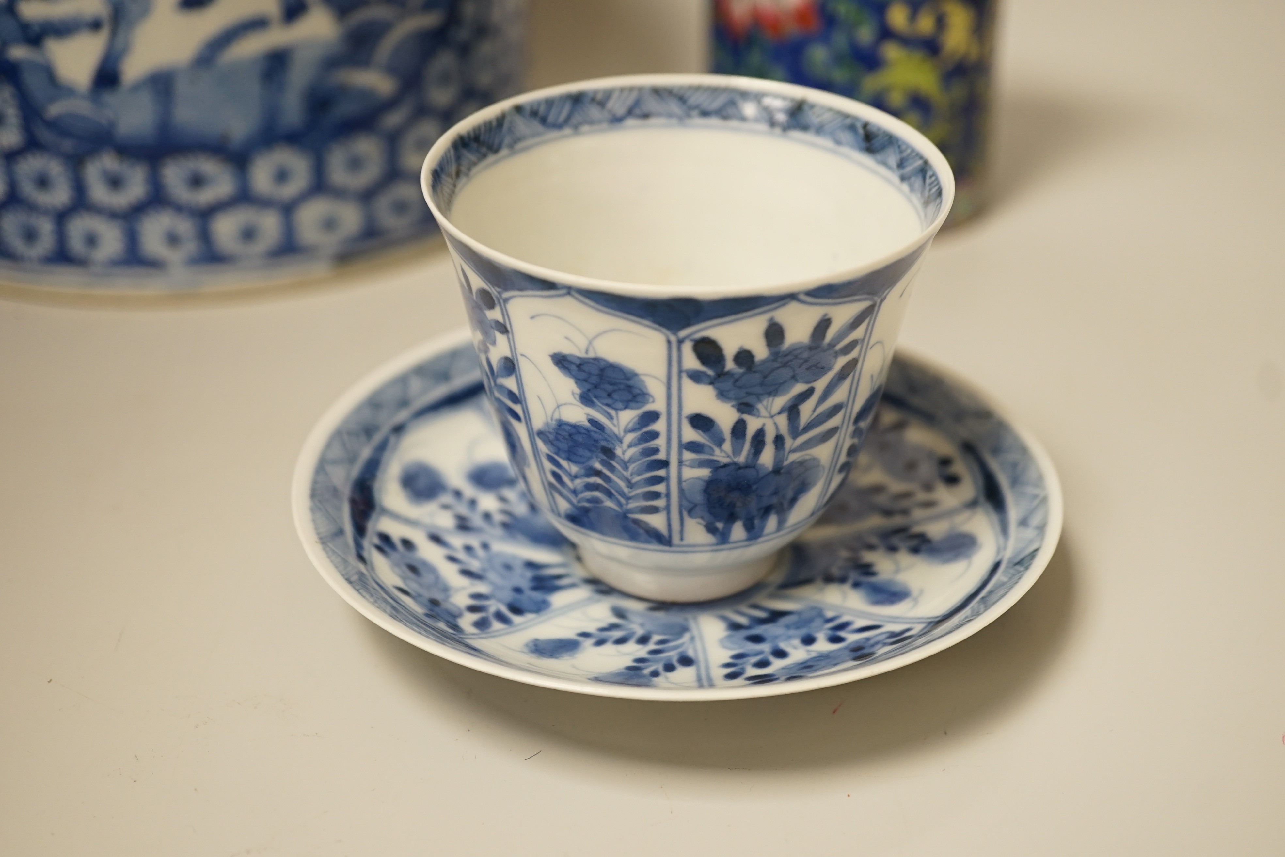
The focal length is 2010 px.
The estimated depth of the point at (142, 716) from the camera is 29.9 centimetres.
